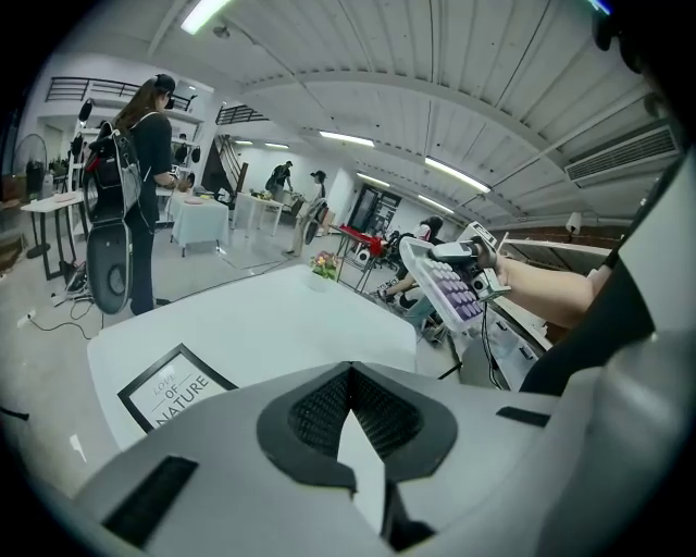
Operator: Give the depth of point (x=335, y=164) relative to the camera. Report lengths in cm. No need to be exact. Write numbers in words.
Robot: four hundred twenty-five centimetres
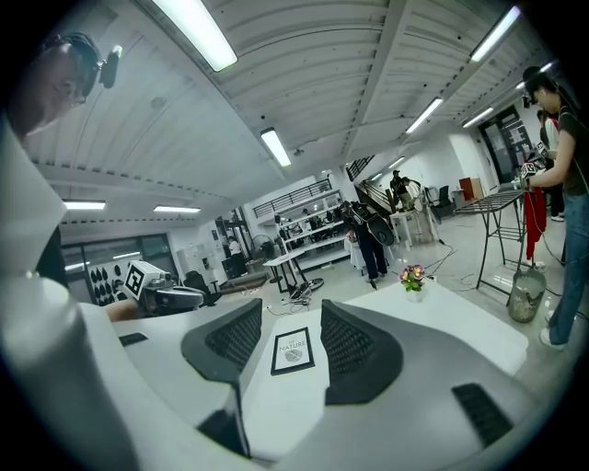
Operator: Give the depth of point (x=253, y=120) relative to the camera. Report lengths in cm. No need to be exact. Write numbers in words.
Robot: one hundred seventy centimetres
